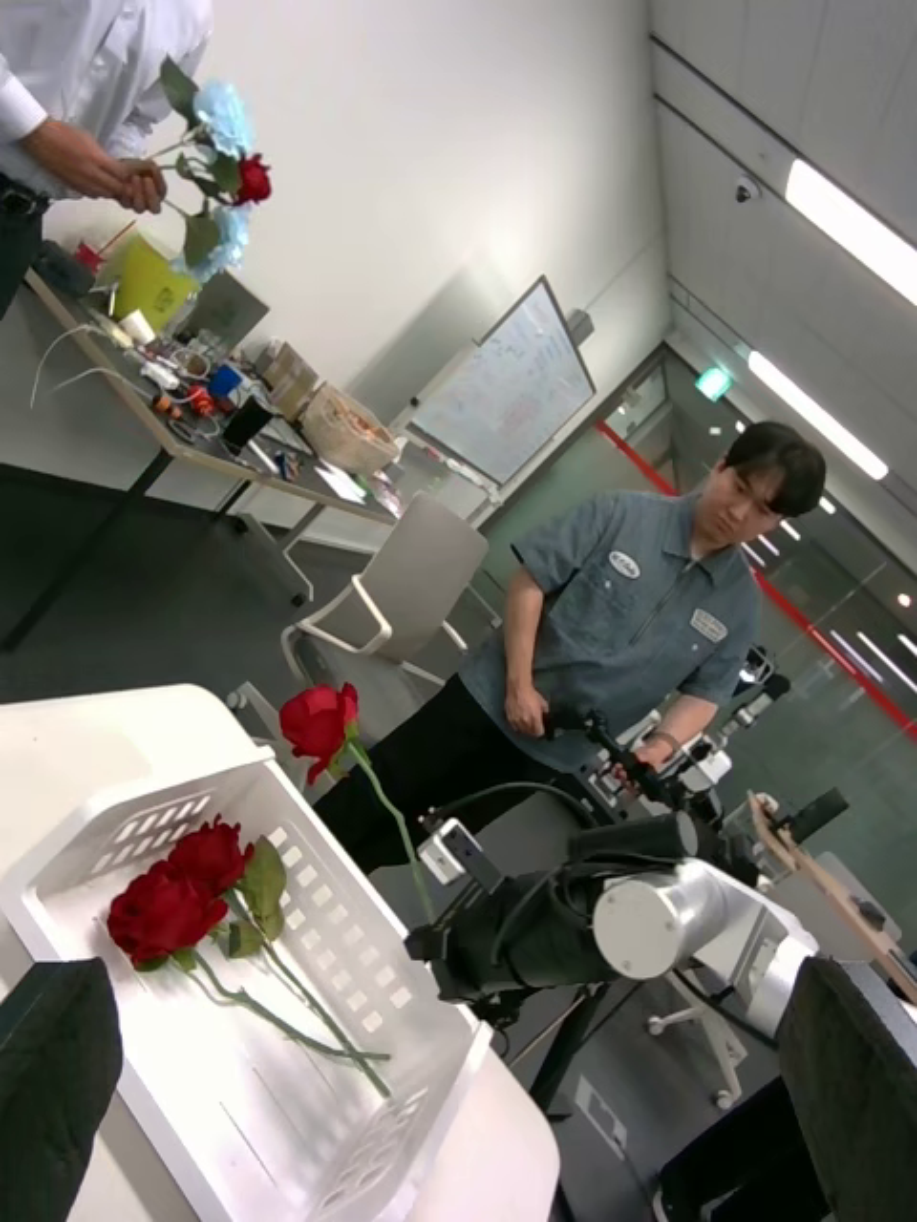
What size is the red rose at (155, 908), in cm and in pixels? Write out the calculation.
True span ≈ 7.4 cm
Endpoints: (131, 882), (191, 946)
Span in the image = √((191 - 131)² + (946 - 882)²) = 88 px
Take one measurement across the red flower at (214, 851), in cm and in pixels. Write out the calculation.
True span ≈ 6.0 cm
Endpoints: (189, 834), (241, 871)
Span in the image = √((241 - 189)² + (871 - 834)²) = 64 px
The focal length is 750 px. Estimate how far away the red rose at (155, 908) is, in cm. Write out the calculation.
Depth = focal length · true span / span in the image = 750 · 7.4 / 88 = 63.1 cm
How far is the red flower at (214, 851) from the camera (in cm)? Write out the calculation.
Depth = focal length · true span / span in the image = 750 · 6.0 / 64 = 70.3 cm
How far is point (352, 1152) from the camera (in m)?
0.634
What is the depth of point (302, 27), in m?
2.119
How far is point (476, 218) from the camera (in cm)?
328.6
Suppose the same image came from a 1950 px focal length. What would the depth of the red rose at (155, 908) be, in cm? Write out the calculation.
Depth = focal length · true span / span in the image = 1950 · 7.4 / 88 = 164.0 cm
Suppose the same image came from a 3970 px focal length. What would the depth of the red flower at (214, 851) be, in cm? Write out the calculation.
Depth = focal length · true span / span in the image = 3970 · 6.0 / 64 = 372.2 cm
